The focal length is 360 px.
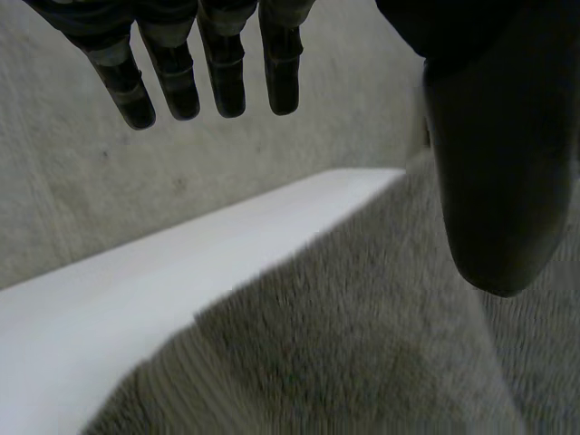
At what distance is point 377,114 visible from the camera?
108.6 cm

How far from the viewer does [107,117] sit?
561 millimetres

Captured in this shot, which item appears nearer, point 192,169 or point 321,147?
point 192,169

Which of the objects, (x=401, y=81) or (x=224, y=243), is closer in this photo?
(x=224, y=243)

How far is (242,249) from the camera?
50.9 cm

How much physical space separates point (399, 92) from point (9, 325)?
1146 mm

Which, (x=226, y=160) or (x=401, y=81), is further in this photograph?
(x=401, y=81)

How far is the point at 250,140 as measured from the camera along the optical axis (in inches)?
30.11

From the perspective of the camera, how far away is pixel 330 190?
0.756 meters

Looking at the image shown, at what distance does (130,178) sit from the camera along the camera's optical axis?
596 mm

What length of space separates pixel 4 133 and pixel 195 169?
11.36 inches

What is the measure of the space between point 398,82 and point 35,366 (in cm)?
116.6

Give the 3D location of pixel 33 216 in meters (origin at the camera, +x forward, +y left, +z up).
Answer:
(0.507, 0.369, 0.006)

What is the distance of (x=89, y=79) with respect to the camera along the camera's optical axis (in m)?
0.537

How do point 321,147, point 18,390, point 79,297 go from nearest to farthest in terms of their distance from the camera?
point 18,390, point 79,297, point 321,147

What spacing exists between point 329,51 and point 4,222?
0.778m

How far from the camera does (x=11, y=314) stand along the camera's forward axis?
1.366ft

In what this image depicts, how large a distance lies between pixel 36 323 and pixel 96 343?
4.21 inches

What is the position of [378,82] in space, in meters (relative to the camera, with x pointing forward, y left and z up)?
(1.069, -0.264, 0.415)

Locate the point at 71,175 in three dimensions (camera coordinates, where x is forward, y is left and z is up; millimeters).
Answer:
(534, 333, 68)

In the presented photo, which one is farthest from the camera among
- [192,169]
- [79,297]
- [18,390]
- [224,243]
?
[192,169]

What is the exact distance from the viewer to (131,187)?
1.967 feet

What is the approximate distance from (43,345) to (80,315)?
0.160ft
